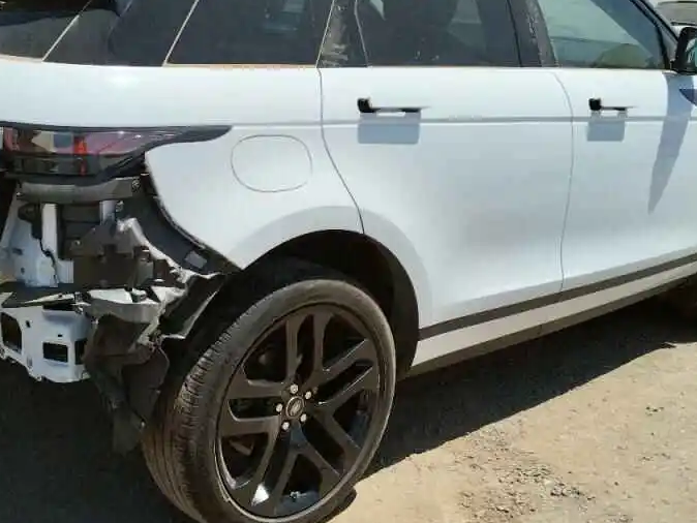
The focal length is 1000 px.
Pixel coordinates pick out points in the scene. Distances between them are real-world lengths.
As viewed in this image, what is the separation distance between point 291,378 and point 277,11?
1.12 m

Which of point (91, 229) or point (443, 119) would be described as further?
point (443, 119)

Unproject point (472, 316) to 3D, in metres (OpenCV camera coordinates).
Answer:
(0.44, 0.20, 3.66)

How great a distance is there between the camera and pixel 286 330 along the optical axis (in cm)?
302

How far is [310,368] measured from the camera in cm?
316

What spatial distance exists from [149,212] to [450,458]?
1785mm

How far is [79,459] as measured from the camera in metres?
3.62

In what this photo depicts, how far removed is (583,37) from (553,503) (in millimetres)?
1816

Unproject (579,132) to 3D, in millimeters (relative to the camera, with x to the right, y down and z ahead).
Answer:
(862, -482, 3851)

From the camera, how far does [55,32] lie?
2.71m

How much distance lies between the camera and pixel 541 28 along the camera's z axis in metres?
3.81

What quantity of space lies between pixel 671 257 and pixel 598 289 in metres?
0.58

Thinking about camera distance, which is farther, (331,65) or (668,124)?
(668,124)

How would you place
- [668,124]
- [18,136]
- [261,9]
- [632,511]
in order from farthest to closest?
[668,124]
[632,511]
[261,9]
[18,136]

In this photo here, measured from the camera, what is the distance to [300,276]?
301 cm

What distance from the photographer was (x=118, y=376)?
273cm

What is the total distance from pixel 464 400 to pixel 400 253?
133cm

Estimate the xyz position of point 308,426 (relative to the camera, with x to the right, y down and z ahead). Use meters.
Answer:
(-0.13, 0.55, 3.31)

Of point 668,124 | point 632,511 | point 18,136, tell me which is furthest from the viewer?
point 668,124

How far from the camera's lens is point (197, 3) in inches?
112

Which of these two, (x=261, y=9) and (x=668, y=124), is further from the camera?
(x=668, y=124)

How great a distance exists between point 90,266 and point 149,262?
0.50ft

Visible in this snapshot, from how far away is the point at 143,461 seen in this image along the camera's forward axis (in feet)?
12.1
